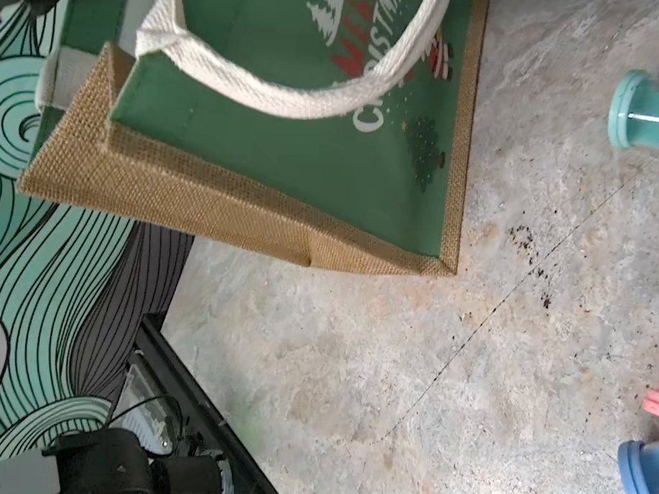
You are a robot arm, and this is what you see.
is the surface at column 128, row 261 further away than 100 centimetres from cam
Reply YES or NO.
NO
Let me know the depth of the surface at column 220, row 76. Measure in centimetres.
Close to 22.4 centimetres.
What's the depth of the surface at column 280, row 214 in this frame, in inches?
The surface at column 280, row 214 sits about 11.3 inches away.
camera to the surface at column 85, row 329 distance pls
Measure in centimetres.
Estimated at 73.9 centimetres.
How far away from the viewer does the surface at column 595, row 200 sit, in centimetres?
Somewhere near 29.2 centimetres.
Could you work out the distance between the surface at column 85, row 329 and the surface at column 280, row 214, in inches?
Best guess: 21.8 inches.
